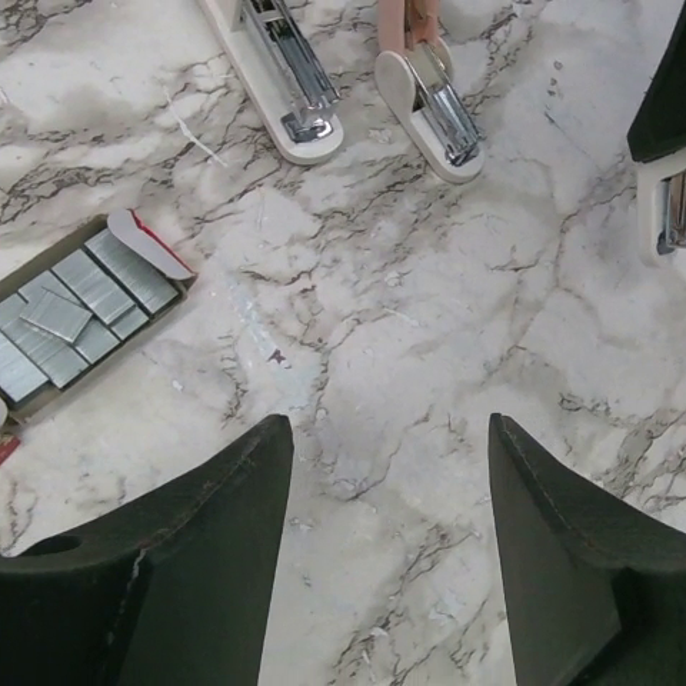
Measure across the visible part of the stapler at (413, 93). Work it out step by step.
True size ≈ 3.1 cm
Opposite edges: (387, 102), (451, 82)
Apparent size = √((451 - 387)² + (102 - 82)²) = 67 px
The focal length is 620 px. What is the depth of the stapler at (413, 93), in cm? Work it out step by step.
Depth = focal length · true size / apparent size = 620 · 3.1 / 67 = 28.7 cm
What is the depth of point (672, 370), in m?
0.322
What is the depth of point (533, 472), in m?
0.104
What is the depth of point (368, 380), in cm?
25.7
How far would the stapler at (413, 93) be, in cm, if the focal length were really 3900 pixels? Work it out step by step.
Depth = focal length · true size / apparent size = 3900 · 3.1 / 67 = 180.4 cm
